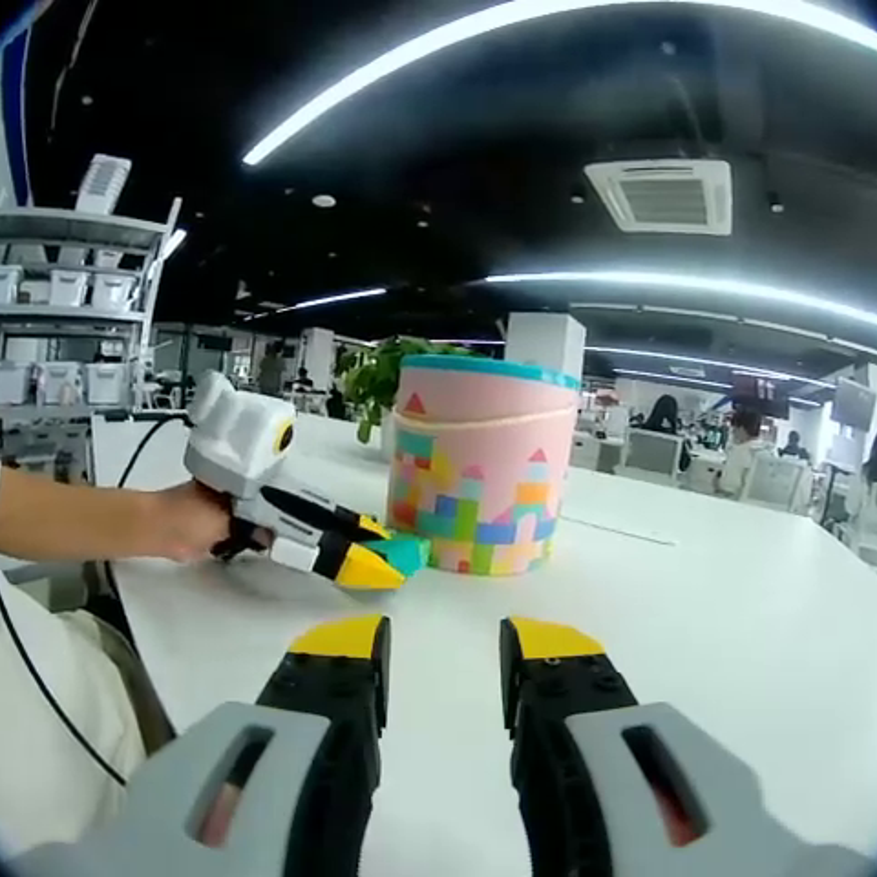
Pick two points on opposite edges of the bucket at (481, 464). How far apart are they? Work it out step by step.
Real size ≈ 17.9 cm
Edges: (390, 455), (564, 476)
Size in the image = sqrt((564 - 390)^2 + (476 - 455)^2) = 175 px
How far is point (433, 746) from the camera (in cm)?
14.5
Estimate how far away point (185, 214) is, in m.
2.98
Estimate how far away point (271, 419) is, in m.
0.25
